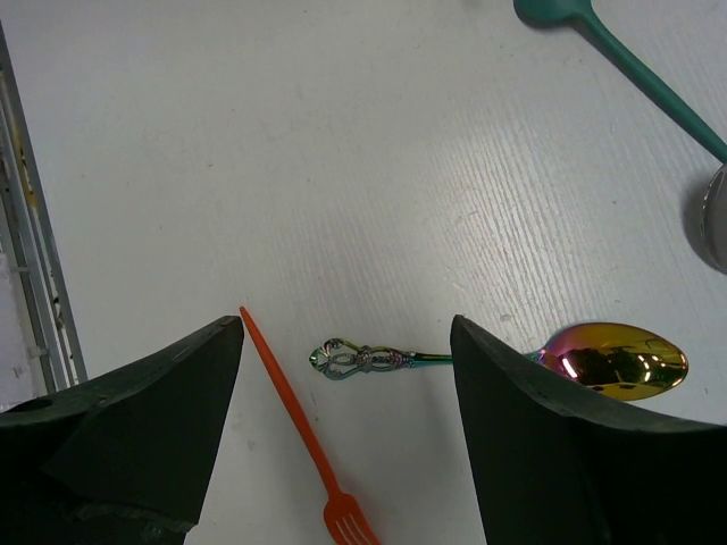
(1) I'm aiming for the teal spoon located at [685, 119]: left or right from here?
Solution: Right.
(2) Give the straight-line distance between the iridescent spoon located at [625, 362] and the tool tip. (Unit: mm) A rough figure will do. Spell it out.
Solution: One hundred sixty-four millimetres.
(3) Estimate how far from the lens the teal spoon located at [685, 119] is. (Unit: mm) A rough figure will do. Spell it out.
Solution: Two hundred forty-nine millimetres.
